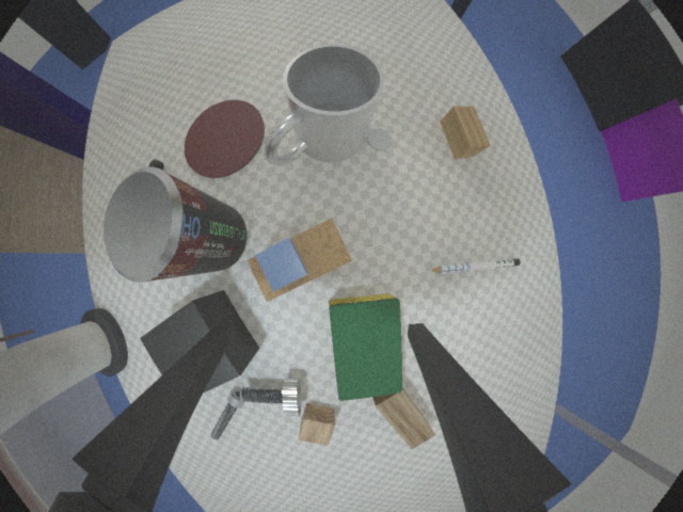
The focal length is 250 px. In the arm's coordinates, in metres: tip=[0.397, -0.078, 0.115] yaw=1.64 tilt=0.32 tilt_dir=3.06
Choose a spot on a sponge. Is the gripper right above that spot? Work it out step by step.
Sponge: pixel (366, 346)
Where the gripper would land: (322, 295)
Gap right in the picture ~ 0.036 m
Gap up in the picture ~ -0.039 m
Picture right, in the arm's axes = (cos(yaw), sin(yaw)) = (cos(1.64), sin(1.64)) = (-0.069, 0.998)
Picture up, in the arm's axes = (-sin(yaw), cos(yaw)) = (-0.998, -0.069)
Move = gap right * picture right + gap up * picture up = 0.036 * (-0.069, 0.998) + (-0.039) * (-0.998, -0.069) = (0.036, 0.039) m
New position = tip + move = (0.397, -0.078) + (0.036, 0.039) = (0.433, -0.039) m
Length of the move = sqrt(0.036**2 + 0.039**2) = 0.053 m
Lined up (within 0.02 m)? 0.053 >= 0.02, so no
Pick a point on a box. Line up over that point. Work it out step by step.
Box: pixel (314, 254)
Where the gripper would land: (322, 295)
Gap right in the picture ~ -0.004 m
Gap up in the picture ~ 0.038 m
Picture right, in the arm's axes = (cos(yaw), sin(yaw)) = (cos(1.64), sin(1.64)) = (-0.069, 0.998)
Picture up, in the arm's axes = (-sin(yaw), cos(yaw)) = (-0.998, -0.069)
Move = gap right * picture right + gap up * picture up = -0.004 * (-0.069, 0.998) + 0.038 * (-0.998, -0.069) = (-0.038, -0.007) m
New position = tip + move = (0.397, -0.078) + (-0.038, -0.007) = (0.359, -0.085) m
Length of the move = sqrt((-0.038)**2 + (-0.007)**2) = 0.039 m
Lined up already (within 0.02 m)? 0.039 >= 0.02, so no
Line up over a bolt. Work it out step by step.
Bolt: pixel (276, 396)
Where the gripper would land: (322, 295)
Gap right in the picture ~ -0.045 m
Gap up in the picture ~ -0.095 m
Picture right, in the arm's axes = (cos(yaw), sin(yaw)) = (cos(1.64), sin(1.64)) = (-0.069, 0.998)
Picture up, in the arm's axes = (-sin(yaw), cos(yaw)) = (-0.998, -0.069)
Move = gap right * picture right + gap up * picture up = -0.045 * (-0.069, 0.998) + (-0.095) * (-0.998, -0.069) = (0.098, -0.038) m
New position = tip + move = (0.397, -0.078) + (0.098, -0.038) = (0.495, -0.116) m
Length of the move = sqrt(0.098**2 + (-0.038)**2) = 0.105 m
Lined up already (within 0.02 m)? 0.105 >= 0.02, so no
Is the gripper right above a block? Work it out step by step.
Block: pixel (282, 264)
Where the gripper would land: (322, 295)
Gap right in the picture ~ -0.026 m
Gap up in the picture ~ 0.032 m
Picture right, in the arm's axes = (cos(yaw), sin(yaw)) = (cos(1.64), sin(1.64)) = (-0.069, 0.998)
Picture up, in the arm's axes = (-sin(yaw), cos(yaw)) = (-0.998, -0.069)
Move = gap right * picture right + gap up * picture up = -0.026 * (-0.069, 0.998) + 0.032 * (-0.998, -0.069) = (-0.030, -0.028) m
New position = tip + move = (0.397, -0.078) + (-0.030, -0.028) = (0.367, -0.106) m
Length of the move = sqrt((-0.030)**2 + (-0.028)**2) = 0.041 m
Lined up (within 0.02 m)? 0.041 >= 0.02, so no
